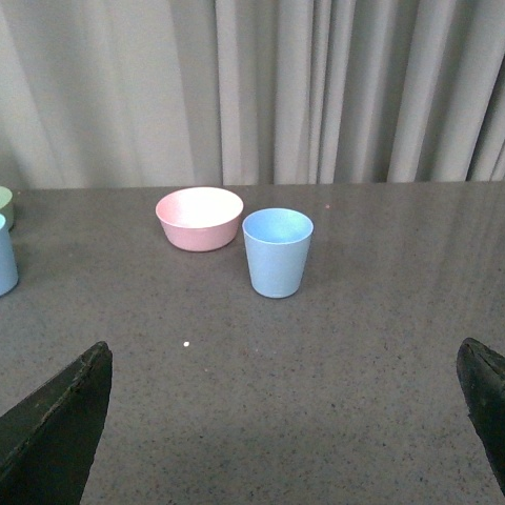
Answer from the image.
[INFO] estimated width of the blue cup: 65 millimeters
[INFO] max dimension of the blue cup: 104 millimeters
